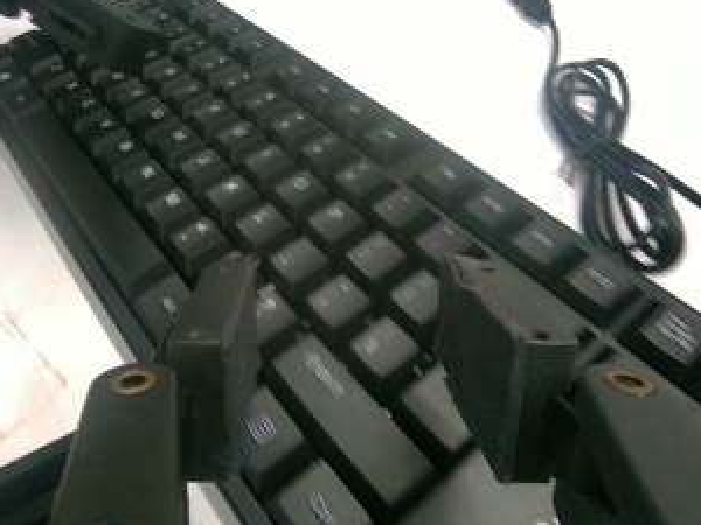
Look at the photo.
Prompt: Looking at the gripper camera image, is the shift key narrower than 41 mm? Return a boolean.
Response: true

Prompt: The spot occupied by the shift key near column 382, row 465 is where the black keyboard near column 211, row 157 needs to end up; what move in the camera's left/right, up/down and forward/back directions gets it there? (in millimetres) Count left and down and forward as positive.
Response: [-51, 86, -67]

